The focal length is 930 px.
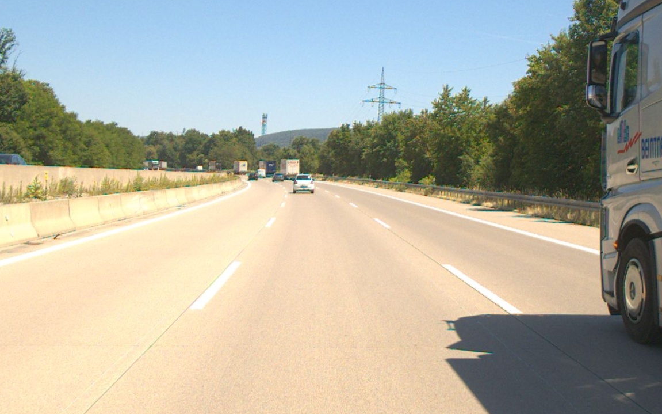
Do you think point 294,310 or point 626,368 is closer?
point 626,368

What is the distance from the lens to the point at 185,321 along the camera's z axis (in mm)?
9995

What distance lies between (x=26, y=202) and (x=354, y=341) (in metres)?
18.9

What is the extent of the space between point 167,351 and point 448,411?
2957 mm

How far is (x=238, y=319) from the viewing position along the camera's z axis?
33.7ft

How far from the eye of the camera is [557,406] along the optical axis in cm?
640

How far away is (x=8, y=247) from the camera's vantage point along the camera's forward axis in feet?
64.8

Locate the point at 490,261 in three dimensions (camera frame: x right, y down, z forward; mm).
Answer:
(3003, 968, 17519)

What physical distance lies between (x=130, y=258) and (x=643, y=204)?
11320mm

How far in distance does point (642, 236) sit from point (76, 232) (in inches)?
754

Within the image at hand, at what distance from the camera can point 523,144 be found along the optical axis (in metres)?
60.4

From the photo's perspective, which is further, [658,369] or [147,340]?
[147,340]

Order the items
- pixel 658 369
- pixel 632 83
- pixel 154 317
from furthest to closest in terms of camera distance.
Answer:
1. pixel 154 317
2. pixel 632 83
3. pixel 658 369

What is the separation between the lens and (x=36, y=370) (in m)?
7.47

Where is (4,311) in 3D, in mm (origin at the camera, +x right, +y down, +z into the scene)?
(-3719, 1125, 10671)

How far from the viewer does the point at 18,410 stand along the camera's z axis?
6.24 meters

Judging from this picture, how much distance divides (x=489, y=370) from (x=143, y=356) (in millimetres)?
2967

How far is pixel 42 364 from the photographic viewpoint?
771 centimetres

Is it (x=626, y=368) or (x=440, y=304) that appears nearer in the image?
(x=626, y=368)

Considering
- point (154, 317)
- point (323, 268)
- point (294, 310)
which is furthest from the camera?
point (323, 268)

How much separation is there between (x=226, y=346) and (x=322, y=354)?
96 cm

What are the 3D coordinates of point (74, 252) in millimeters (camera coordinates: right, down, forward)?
(-5157, 868, 18746)

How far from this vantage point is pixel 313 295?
1224 cm
